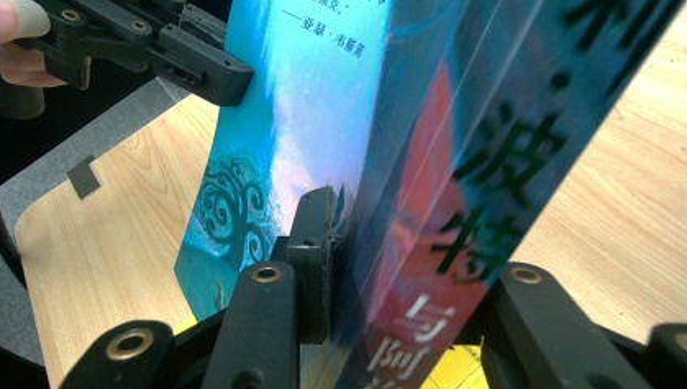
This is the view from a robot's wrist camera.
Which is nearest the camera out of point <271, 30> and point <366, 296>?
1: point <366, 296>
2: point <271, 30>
1
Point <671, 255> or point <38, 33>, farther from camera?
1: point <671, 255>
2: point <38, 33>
1
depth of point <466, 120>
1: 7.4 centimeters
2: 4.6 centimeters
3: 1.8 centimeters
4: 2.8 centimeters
2
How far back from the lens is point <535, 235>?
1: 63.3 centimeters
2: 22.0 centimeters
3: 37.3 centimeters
2
